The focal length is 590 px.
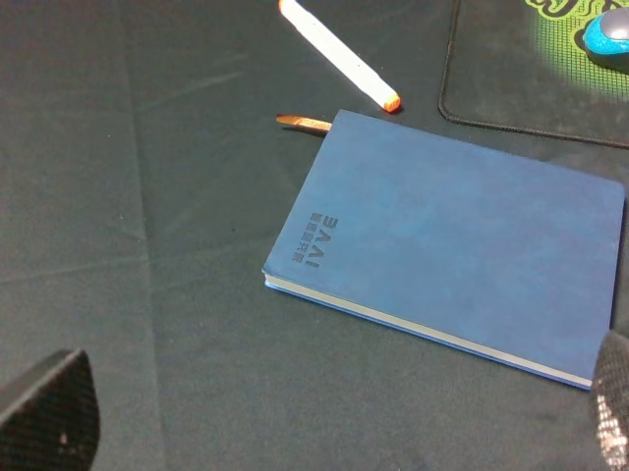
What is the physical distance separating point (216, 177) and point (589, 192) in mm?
260

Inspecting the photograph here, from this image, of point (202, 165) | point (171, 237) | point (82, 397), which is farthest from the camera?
point (202, 165)

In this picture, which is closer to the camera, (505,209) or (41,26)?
(505,209)

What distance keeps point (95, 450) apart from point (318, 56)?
44.9cm

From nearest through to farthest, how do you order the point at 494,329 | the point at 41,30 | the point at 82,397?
the point at 82,397
the point at 494,329
the point at 41,30

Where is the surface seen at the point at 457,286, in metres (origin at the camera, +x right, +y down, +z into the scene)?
(0.085, 0.029, 0.367)

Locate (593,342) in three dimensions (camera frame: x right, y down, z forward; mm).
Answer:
(160, 61, 352)

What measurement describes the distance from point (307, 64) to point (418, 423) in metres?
0.301

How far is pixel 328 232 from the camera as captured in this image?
386mm

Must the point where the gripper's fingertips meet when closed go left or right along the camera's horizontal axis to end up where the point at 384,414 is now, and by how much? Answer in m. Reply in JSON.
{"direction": "right", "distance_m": 0.034}

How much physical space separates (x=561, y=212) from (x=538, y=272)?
0.051 m

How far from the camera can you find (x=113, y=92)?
0.480 m

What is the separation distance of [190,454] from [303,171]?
8.17 inches

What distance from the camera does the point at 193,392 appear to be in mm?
353

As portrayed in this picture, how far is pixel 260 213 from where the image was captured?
0.418 metres

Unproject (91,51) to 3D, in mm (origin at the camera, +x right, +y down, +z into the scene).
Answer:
(-191, -158, 504)

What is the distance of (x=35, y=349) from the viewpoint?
1.208 feet

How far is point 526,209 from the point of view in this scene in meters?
0.398

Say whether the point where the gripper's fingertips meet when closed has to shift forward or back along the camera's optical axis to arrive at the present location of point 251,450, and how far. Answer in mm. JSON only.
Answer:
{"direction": "forward", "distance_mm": 212}

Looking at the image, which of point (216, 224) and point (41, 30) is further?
point (41, 30)

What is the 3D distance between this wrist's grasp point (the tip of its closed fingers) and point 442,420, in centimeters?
24.1

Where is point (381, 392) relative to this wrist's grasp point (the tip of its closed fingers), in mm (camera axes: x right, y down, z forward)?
(33, 60, 228)

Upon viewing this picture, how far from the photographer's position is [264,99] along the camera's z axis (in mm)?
475

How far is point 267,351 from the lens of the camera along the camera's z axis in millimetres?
365

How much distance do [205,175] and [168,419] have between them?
0.177 meters

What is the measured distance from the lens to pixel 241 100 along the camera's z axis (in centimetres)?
47.4
